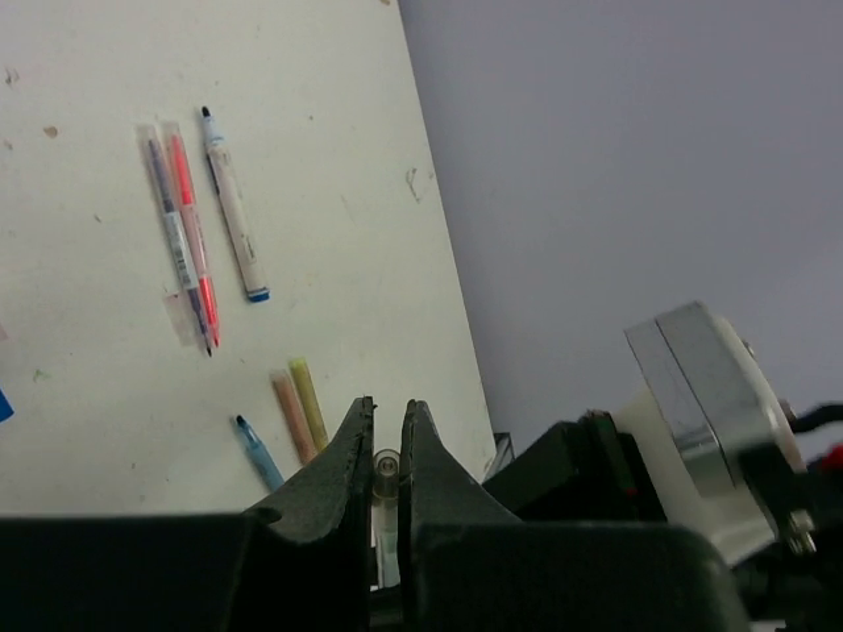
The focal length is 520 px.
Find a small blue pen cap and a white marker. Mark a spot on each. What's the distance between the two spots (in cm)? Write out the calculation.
Small blue pen cap: pixel (7, 411), depth ≈ 22.0 cm
White marker: pixel (215, 144), depth ≈ 35.0 cm
Gap in the image plane ≈ 16.4 cm
Depth gap = 35.0 - 22.0 = 13.0 cm
Total distance = sqrt(gap in the image plane^2 + depth gap^2) = sqrt(16.4^2 + 13.0^2) = 20.9 cm
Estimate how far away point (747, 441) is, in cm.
11.6
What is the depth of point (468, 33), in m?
0.720
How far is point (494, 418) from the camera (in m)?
0.876
